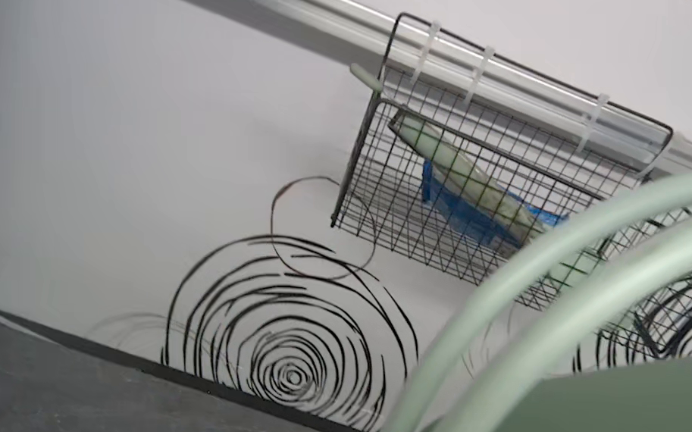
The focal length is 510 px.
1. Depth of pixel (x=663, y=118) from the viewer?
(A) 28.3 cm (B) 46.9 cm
(B)
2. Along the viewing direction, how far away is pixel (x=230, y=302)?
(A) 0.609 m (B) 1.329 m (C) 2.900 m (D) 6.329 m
(A)
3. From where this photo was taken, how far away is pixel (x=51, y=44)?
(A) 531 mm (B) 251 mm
(A)
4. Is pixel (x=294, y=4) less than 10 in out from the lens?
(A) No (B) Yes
(A)
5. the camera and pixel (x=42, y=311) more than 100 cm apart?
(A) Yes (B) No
(B)
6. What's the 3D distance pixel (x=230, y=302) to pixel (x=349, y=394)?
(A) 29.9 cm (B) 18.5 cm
(B)
